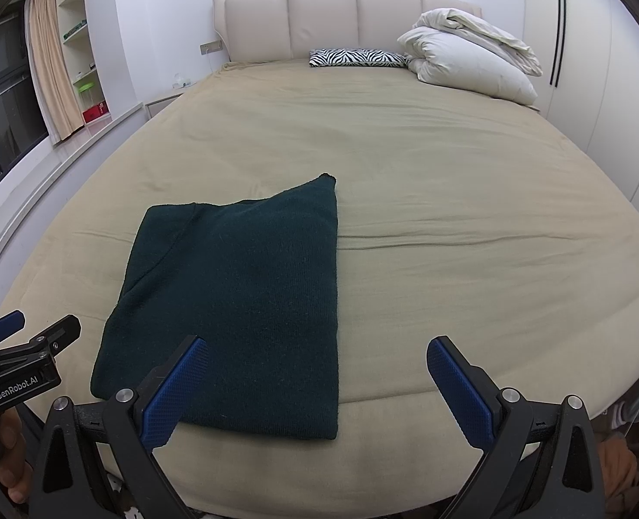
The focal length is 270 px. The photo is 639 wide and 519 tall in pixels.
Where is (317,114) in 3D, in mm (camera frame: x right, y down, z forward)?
(-5, -384, 636)

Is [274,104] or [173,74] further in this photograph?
[173,74]

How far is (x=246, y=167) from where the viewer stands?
463 mm

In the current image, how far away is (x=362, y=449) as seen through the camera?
6.94 inches

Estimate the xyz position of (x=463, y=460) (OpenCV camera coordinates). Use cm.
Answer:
(12.4, 17.3, 15.6)

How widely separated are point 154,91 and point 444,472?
8.420ft

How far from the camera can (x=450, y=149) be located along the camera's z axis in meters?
0.51

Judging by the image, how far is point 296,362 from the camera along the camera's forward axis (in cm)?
21.1

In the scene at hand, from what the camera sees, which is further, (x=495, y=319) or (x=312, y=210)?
(x=312, y=210)

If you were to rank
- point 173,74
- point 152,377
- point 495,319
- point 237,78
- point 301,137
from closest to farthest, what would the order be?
1. point 152,377
2. point 495,319
3. point 301,137
4. point 237,78
5. point 173,74

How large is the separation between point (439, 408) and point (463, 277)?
15.8cm

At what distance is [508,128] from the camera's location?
0.63 meters

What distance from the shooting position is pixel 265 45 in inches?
53.69

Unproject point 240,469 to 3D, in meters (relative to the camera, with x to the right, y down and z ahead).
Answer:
(-0.065, 0.174, 0.165)

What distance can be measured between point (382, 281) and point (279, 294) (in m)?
0.11

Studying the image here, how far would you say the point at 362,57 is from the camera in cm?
122.1

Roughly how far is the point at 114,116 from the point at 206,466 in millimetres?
2521

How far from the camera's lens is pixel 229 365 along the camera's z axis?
20.5 cm

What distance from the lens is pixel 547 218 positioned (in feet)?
1.15

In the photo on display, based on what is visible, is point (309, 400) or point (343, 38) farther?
point (343, 38)

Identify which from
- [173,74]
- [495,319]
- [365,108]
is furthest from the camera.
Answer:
[173,74]

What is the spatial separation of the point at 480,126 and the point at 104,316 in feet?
3.12

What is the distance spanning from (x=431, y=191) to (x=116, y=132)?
1899 millimetres
